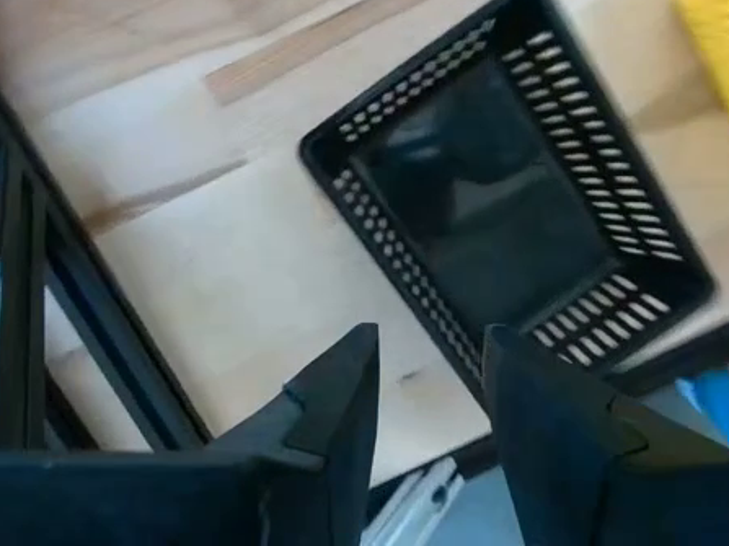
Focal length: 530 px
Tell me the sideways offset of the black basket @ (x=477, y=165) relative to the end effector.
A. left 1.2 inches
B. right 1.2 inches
B. right 1.2 inches
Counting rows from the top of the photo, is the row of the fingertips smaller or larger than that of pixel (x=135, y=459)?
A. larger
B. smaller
B. smaller
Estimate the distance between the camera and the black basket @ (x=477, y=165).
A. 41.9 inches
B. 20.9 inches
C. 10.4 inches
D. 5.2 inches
C. 10.4 inches
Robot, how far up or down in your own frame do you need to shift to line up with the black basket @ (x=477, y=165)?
up 0.3 inches
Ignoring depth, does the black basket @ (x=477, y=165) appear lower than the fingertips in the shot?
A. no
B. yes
A. no
